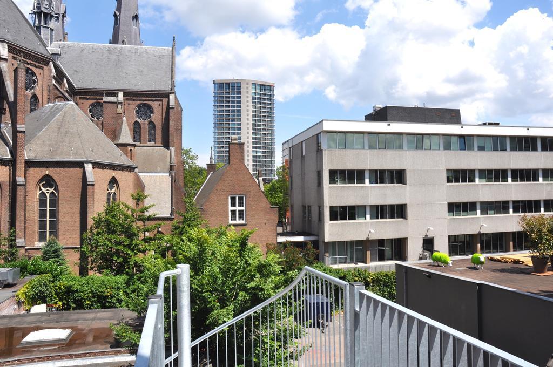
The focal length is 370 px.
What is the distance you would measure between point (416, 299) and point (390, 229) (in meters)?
18.6

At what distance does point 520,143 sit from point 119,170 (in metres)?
37.9

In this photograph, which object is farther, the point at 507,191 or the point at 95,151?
the point at 507,191

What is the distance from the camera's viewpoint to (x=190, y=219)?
75.7 feet

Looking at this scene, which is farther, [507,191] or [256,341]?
[507,191]

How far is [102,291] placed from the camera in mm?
18156

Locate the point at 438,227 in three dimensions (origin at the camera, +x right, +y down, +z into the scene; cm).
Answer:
(1501, 408, 3475)

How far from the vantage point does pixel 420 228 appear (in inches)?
1350

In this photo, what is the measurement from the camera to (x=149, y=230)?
749 inches

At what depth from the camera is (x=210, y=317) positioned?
29.1ft

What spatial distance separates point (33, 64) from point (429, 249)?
3704 cm

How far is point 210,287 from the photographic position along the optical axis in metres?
9.42

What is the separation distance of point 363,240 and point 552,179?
73.9ft

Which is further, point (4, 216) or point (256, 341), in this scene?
point (4, 216)

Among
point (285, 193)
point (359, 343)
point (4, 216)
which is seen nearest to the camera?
point (359, 343)

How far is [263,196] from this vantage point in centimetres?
2861

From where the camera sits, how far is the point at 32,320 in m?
15.2

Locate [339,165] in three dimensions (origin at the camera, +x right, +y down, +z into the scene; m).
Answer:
(5.55, -1.58, 32.75)

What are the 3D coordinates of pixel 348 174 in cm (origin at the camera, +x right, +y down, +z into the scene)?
(634, -84, 3319)

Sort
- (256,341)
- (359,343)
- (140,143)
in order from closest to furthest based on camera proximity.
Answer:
(359,343)
(256,341)
(140,143)

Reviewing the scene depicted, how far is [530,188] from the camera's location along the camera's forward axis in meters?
37.9

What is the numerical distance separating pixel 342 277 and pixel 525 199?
25.6 m

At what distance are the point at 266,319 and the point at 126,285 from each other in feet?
36.9
